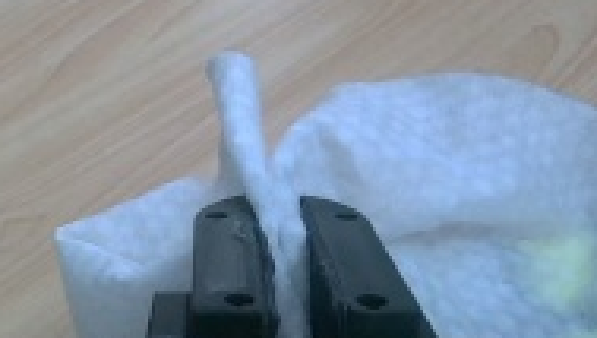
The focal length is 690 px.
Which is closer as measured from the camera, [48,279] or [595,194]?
[595,194]

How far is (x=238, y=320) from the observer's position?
0.077 meters

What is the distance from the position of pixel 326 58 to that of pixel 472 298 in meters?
0.190

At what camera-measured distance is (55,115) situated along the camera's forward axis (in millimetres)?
259

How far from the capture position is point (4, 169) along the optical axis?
0.791ft

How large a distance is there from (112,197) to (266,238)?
5.92 inches

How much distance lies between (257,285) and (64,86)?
0.698 feet

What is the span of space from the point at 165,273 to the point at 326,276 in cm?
3.9

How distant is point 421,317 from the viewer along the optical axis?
7.9 centimetres

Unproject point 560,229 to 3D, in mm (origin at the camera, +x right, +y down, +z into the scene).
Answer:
(40, 10, 111)

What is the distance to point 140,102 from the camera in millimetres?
265

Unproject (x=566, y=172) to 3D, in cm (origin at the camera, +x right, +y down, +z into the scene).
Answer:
(4.1, 0.1, 11.3)

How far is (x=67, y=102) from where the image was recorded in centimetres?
26.4

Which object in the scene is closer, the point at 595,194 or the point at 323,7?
the point at 595,194

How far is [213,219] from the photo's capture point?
99mm

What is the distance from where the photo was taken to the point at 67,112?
261mm

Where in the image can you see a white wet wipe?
[491, 235]
